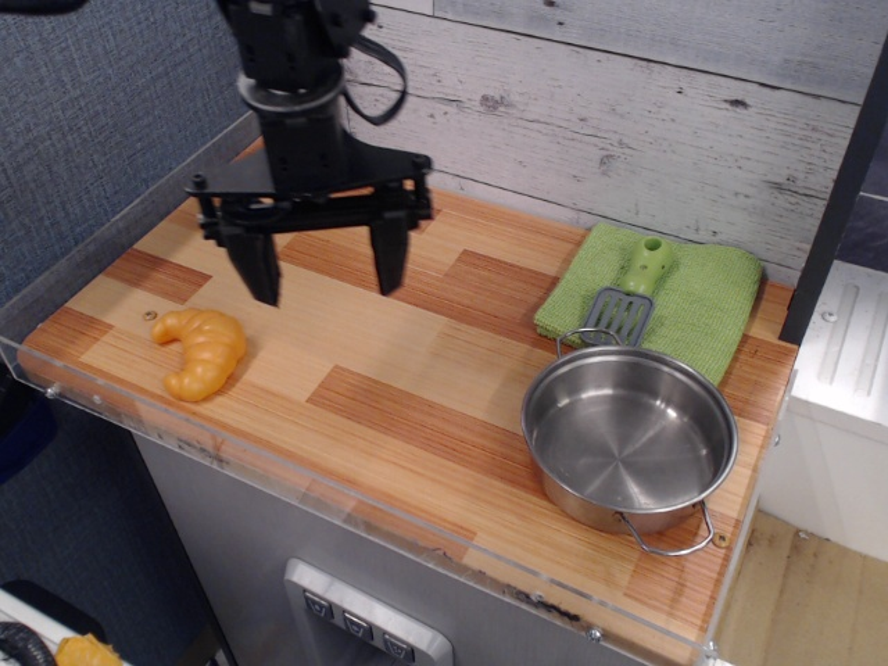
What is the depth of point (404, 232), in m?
0.367
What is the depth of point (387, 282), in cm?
38.9
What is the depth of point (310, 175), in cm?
34.2
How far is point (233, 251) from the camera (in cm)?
36.4
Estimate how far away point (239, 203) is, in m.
0.359
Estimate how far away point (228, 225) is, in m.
0.356
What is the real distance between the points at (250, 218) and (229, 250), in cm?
1.6
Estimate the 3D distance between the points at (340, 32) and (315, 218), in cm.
8.8
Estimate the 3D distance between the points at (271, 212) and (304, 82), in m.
0.074
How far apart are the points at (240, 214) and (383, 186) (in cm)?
6.2
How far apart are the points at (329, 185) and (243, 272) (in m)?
0.060
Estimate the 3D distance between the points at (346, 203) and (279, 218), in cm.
2.9
